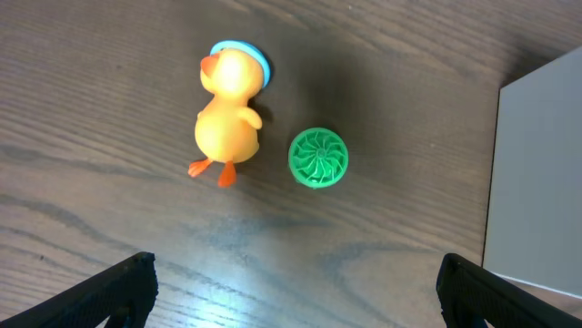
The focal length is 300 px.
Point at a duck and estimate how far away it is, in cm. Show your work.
Location: (235, 69)
Edges: (222, 187), (238, 41)
Size in pixels = sqrt((238 - 222)^2 + (187 - 41)^2) = 147 px
Physical size ≈ 12.0 cm
Depth = focal length * physical size / size in pixels = 300 * 12.0 / 147 = 24.5 cm
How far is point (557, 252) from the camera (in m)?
0.206
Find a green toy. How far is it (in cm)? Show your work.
Location: (318, 149)
Edges: (318, 128), (318, 188)
Size in pixels = 188 - 128 = 60 px
Physical size ≈ 5.2 cm
Depth = focal length * physical size / size in pixels = 300 * 5.2 / 60 = 26.0 cm
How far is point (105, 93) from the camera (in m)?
0.270
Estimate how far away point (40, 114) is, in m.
0.262
